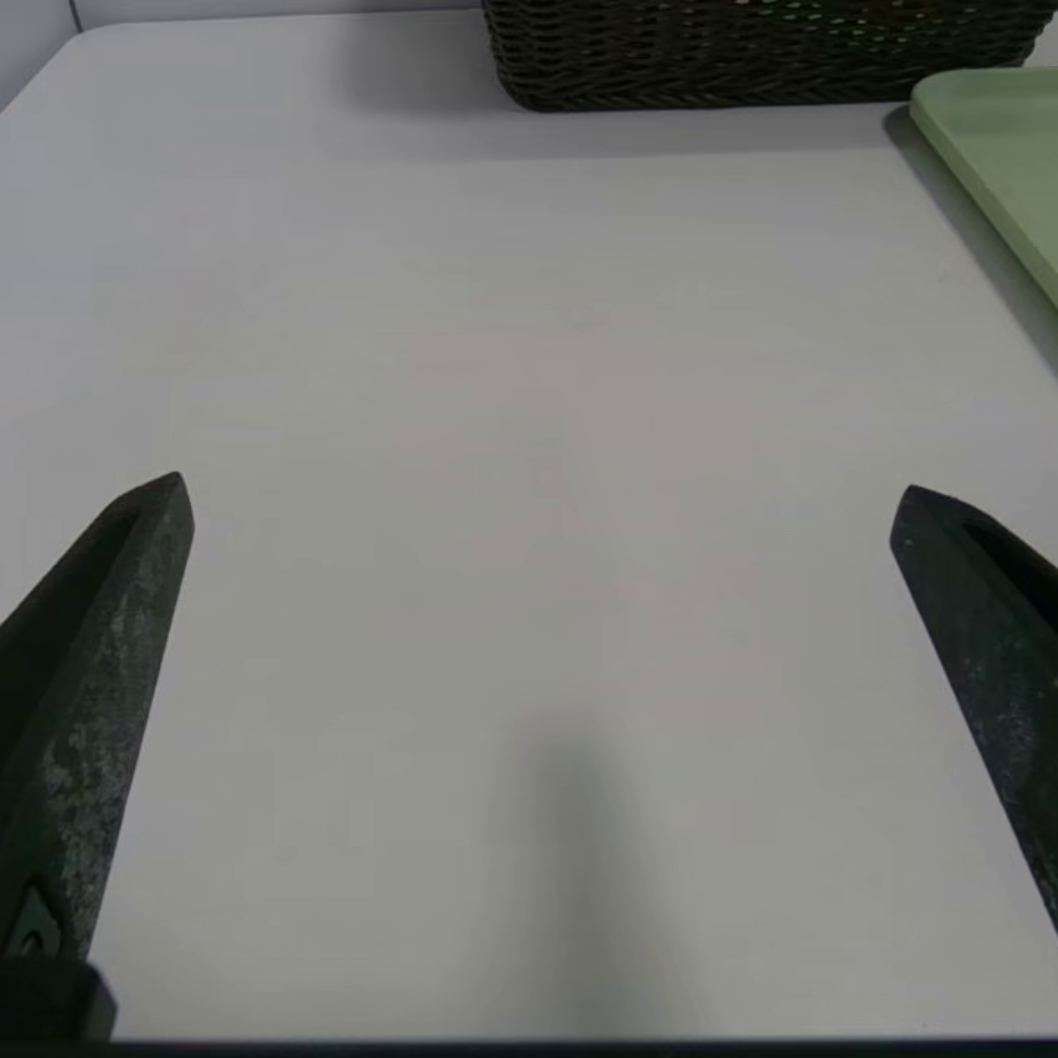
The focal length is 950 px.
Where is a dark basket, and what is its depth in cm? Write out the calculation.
Position in the image: (589, 53)
Edge pixels: (494, 55), (1026, 55)
Span in pixels = 1026 − 494 = 532 px
Physical span ≈ 23.4 cm
Depth = focal length × physical span ÷ span in pixels = 950 × 23.4 ÷ 532 = 41.8 cm
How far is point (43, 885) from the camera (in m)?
0.075
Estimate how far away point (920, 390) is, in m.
0.277
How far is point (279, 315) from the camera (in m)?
0.322
